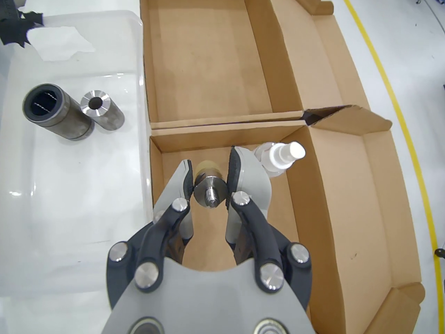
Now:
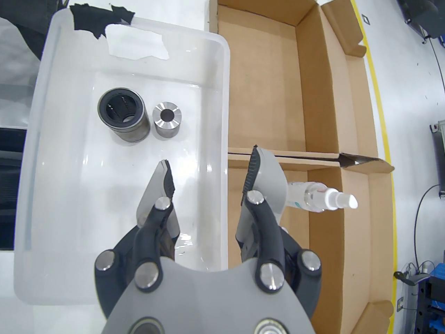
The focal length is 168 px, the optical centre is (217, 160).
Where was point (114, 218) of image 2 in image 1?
[66, 219]
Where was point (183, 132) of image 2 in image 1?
[129, 122]
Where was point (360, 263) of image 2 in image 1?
[365, 240]
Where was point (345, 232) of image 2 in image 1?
[327, 201]
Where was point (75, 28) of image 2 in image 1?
[3, 43]
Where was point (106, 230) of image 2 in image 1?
[60, 232]
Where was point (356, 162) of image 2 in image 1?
[324, 116]
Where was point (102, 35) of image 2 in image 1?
[25, 42]
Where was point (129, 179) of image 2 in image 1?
[77, 178]
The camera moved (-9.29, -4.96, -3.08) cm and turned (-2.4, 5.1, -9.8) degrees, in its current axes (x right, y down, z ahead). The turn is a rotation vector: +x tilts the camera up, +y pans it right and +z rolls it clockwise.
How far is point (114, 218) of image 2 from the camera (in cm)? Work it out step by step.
Same point in image 1: (66, 219)
Lens distortion: too large to triangulate
Depth: about 23.9 cm
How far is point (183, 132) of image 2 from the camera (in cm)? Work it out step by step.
Same point in image 1: (129, 122)
Lens distortion: small
Corrected for the turn = (129, 122) rotated by (2.4, -5.1, 9.8) degrees = (117, 96)
Disparity in x = 117 - 183 = -66 px
Pixels from centre = 117 - 217 = -100 px
Depth = (focal length * move right - pixels from centre * move ahead) / disparity = (168 * (-9.29) - (-100) * (-3.08)) / (-66) = (-1560.72 - 308) / (-66) = -1868.72 / (-66) = 28.3 cm
